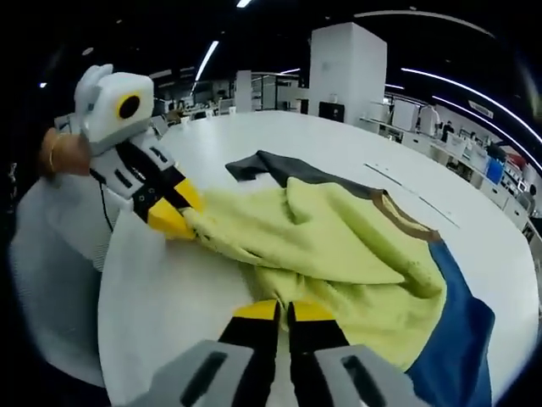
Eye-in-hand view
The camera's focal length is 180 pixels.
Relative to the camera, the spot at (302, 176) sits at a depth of 12.2 in.
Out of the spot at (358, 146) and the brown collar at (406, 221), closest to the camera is the brown collar at (406, 221).
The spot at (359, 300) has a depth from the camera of 5.0 in.
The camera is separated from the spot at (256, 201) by 9.3 in.
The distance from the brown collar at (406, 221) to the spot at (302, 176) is 7.6 in.
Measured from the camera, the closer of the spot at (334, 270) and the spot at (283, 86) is the spot at (334, 270).
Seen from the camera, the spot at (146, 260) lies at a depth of 6.4 in.
